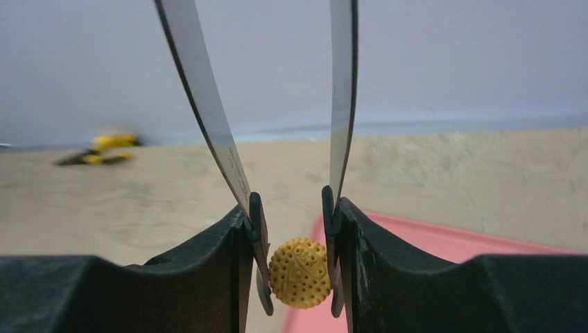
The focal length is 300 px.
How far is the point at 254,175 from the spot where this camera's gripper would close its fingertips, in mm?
307

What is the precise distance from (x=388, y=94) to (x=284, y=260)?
355mm

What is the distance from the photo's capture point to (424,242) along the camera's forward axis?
1.124 ft

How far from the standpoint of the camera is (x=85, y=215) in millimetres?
477

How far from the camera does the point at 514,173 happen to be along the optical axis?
0.37 metres

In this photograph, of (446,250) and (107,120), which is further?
(107,120)

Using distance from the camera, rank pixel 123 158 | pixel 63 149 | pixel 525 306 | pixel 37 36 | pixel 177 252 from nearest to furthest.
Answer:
pixel 525 306 < pixel 177 252 < pixel 37 36 < pixel 123 158 < pixel 63 149

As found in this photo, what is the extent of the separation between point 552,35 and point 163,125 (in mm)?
564

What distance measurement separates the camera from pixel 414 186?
0.39 m

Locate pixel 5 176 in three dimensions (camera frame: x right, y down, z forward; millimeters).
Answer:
(-564, 10, 572)

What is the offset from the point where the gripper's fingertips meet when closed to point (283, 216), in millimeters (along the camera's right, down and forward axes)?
(-19, 44, 252)

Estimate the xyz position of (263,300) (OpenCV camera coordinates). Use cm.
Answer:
(-1.6, 5.5, 12.8)

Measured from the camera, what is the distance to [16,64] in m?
0.46

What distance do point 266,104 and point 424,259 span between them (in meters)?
0.42

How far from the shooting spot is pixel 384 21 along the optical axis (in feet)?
1.11

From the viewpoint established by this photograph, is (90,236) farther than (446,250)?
Yes

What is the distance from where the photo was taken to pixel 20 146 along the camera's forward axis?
64.9 centimetres

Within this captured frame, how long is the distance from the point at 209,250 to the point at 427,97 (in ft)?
1.34

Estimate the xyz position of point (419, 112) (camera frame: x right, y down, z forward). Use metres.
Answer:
(0.174, -0.086, 0.437)

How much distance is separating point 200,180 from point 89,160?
0.23 meters

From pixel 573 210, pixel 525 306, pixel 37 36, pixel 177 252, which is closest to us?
pixel 525 306

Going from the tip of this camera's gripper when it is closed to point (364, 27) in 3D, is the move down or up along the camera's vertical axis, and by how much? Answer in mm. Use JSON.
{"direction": "up", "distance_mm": 183}

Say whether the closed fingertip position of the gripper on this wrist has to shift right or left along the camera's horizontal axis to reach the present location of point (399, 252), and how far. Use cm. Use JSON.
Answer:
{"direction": "right", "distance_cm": 2.8}

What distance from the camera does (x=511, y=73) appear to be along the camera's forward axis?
0.37 meters

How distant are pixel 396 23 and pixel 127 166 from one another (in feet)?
1.55

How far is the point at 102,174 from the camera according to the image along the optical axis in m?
0.52

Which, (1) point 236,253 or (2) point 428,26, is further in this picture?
(2) point 428,26
